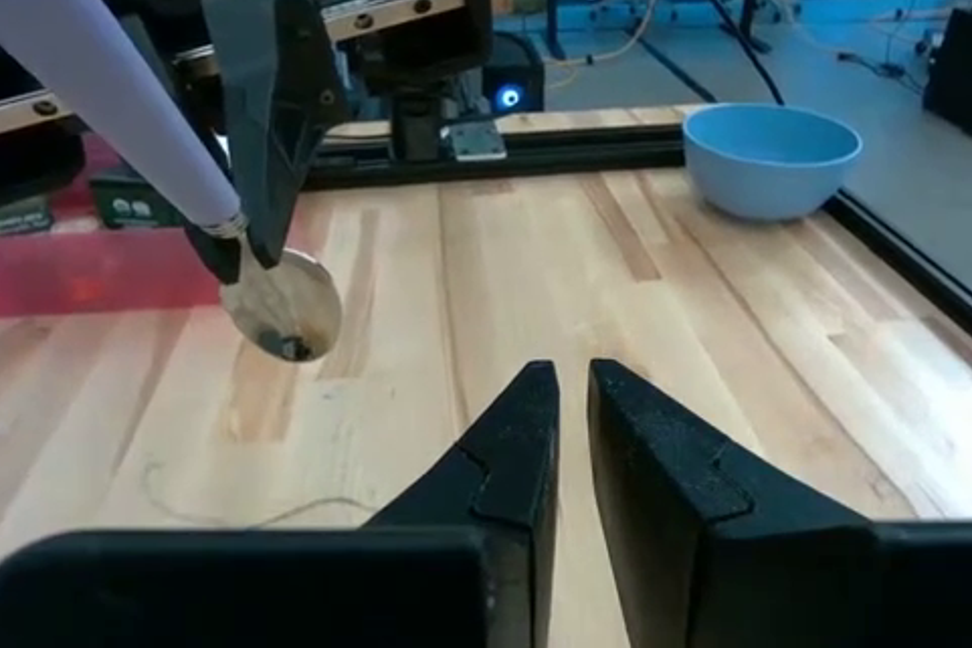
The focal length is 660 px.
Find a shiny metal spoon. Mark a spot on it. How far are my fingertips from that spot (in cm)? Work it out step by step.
Where the fingertips would meet: pixel (584, 400), depth ≈ 10.9 cm
Shiny metal spoon: pixel (279, 301), depth ≈ 18.2 cm
Ahead = object depth − fingertip depth = 18.2 − 10.9 = 7.3 cm
Right of the fingertips ≈ -7.7 cm
Down from the fingertips ≈ -1.5 cm
Distance = √(ahead² + right² + down²) = √(7.3² + (-7.7)² + (-1.5)²) = 10.7 cm
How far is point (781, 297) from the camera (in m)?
0.485
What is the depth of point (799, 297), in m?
0.485
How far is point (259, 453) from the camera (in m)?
0.363
